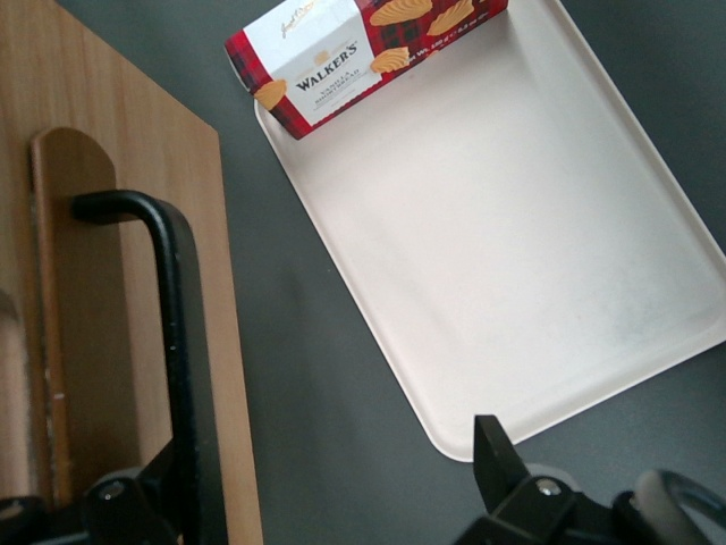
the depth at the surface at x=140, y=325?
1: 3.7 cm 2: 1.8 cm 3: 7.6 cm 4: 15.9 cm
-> 4
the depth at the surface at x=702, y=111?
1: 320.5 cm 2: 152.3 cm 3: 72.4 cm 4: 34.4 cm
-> 4
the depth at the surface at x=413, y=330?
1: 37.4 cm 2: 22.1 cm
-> 1
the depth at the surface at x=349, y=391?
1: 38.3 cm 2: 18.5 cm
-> 1
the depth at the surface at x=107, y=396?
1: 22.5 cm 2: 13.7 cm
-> 2
